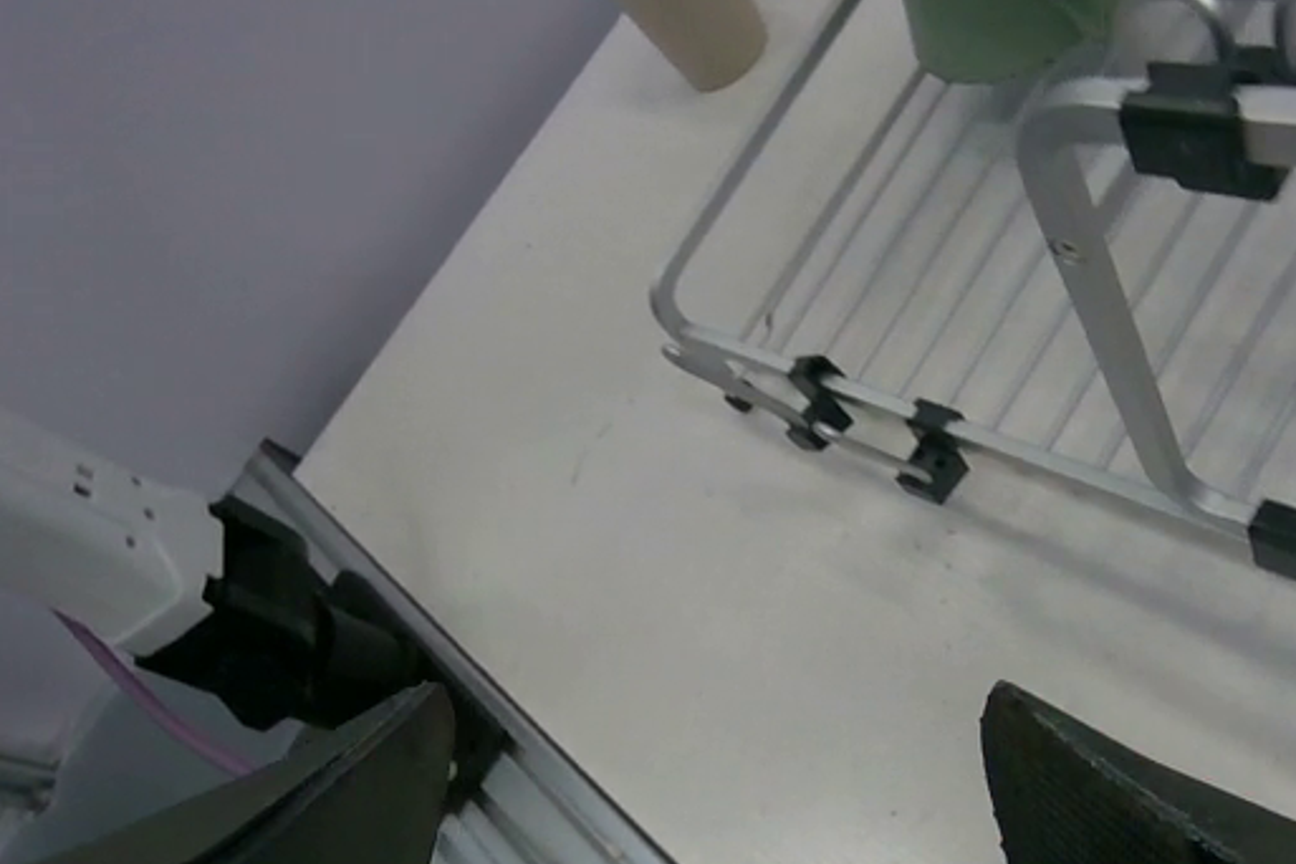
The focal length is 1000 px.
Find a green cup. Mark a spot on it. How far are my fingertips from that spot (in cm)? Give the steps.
Where the fingertips would meet: at (710, 693), depth ≈ 14.9 cm
Green cup: at (994, 16), depth ≈ 42.4 cm
Ahead = object depth - fingertip depth = 42.4 - 14.9 = 27.5 cm
Right of the fingertips ≈ 11.9 cm
Down from the fingertips ≈ -25.8 cm
Straight-line distance = √(ahead² + right² + down²) = √(27.5² + 11.9² + (-25.8)²) = 39.5 cm
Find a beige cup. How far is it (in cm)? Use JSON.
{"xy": [690, 3], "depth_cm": 58.4}
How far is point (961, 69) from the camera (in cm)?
46.1
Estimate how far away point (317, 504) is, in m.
0.703
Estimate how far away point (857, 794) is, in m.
0.408
